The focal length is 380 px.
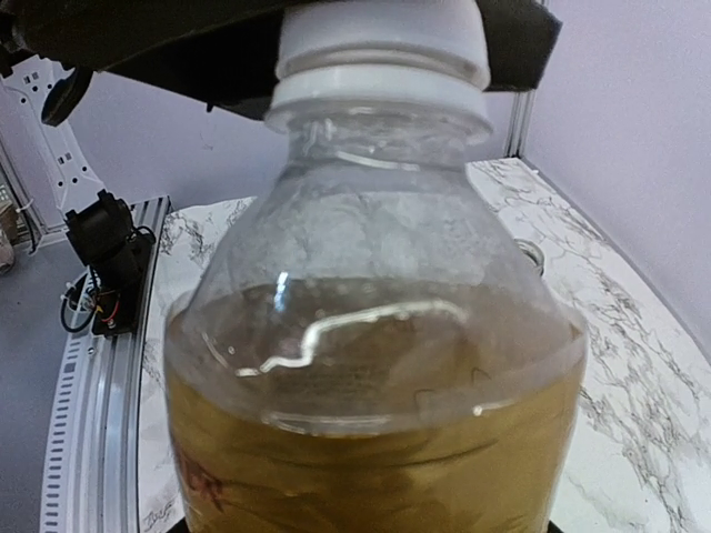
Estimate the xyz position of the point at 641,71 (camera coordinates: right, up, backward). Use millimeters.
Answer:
(445, 288, -405)

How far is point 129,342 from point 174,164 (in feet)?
1.16

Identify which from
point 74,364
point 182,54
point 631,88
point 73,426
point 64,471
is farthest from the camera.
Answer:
point 631,88

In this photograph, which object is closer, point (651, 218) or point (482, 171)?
point (651, 218)

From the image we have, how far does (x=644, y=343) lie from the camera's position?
38.6cm

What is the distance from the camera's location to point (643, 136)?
44.0 centimetres

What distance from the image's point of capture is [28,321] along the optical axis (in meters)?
0.45

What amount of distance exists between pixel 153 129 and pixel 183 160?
0.269ft

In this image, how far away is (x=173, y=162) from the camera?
2.080ft

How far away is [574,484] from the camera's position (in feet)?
0.92

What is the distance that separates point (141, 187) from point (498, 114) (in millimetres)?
728

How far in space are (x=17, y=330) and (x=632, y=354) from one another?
86.6cm

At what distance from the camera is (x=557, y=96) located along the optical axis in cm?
61.3

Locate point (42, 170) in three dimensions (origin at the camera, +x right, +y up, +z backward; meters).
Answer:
(-0.560, 0.172, -0.540)

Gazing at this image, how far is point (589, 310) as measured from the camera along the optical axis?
1.425ft

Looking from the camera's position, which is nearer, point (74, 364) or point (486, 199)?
point (74, 364)

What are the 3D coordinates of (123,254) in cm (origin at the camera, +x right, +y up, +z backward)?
(-29.8, 1.1, -45.6)

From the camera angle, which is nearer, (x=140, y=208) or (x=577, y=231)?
(x=577, y=231)

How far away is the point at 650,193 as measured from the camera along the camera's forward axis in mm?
454

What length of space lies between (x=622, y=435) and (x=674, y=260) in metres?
0.30

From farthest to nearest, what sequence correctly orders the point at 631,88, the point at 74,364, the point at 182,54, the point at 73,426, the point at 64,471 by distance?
the point at 631,88
the point at 74,364
the point at 73,426
the point at 64,471
the point at 182,54

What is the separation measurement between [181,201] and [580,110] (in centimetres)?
76.4

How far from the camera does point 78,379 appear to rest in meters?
0.38
